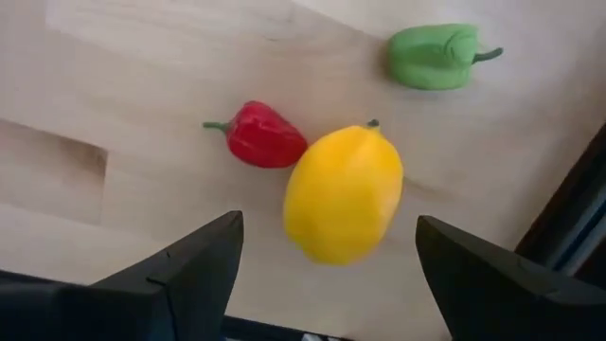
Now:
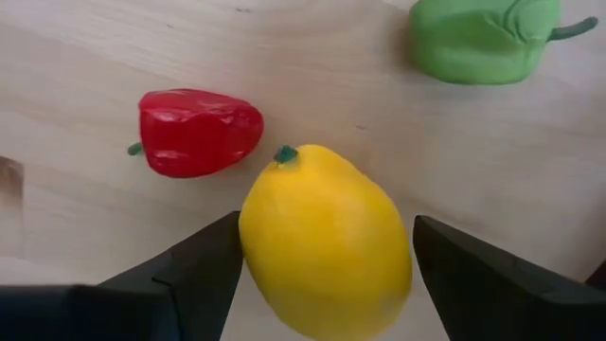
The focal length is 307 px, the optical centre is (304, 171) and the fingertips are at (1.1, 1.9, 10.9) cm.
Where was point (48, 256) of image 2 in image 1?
[118, 223]
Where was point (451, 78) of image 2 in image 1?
[415, 85]
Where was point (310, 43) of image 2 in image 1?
[319, 61]
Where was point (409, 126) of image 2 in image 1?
[389, 119]
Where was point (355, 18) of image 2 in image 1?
[350, 45]
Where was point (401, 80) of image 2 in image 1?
[383, 86]
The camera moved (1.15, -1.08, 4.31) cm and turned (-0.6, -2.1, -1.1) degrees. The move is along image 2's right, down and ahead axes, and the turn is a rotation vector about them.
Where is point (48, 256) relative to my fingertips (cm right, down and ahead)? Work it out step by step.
In image 1: (118, 223)
Lens distortion: small
Without the rotation = (118, 223) rotated by (0.6, 2.1, 1.1) degrees = (132, 215)
Shift in x = 132 − 48 = 84 px
Pixels from centre = 132 − 304 = -172 px
Depth = (focal length × move right − pixels from centre × move ahead) / shift = (307 × 1.15 − (-172) × 4.31) / 84 = (353.05 − (-741.32)) / 84 = 1094.37 / 84 = 13.0 cm
Right of the camera ≈ -11.0 cm
Down from the camera ≈ 3.6 cm
From the fingertips = (right, down, depth) − fingertips = (-11.0, 3.6, 13.0) − (1.1, 1.9, 10.9) = (-12.1, 1.7, 2.1) cm
If I closed now, would that point be between the fingertips? no
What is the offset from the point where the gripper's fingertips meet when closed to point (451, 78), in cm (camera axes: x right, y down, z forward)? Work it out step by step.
In image 1: (415, 85)
Lens distortion: small
Without the rotation = (415, 85) rotated by (0.6, 2.1, 1.1) degrees = (430, 83)
Shift in x = 430 − 451 = -21 px
Pixels from centre = 430 − 304 = 126 px
Depth = (focal length × move right − pixels from centre × move ahead) / shift = (307 × 1.15 − 126 × 4.31) / (-21) = (353.05 − 543.06) / (-21) = -190.01 / (-21) = 9.0 cm
Right of the camera = (x − centre x) × depth / focal length = (451 − 304) × 9.0 / 307 = 4.3 cm
Down from the camera = (y − centre y) × depth / focal length = (78 − 171) × 9.0 / 307 = -2.7 cm
From the fingertips = (right, down, depth) − fingertips = (4.3, -2.7, 9.0) − (1.1, 1.9, 10.9) = (3.2, -4.6, -1.9) cm
If I closed now, would that point be between the fingertips? no
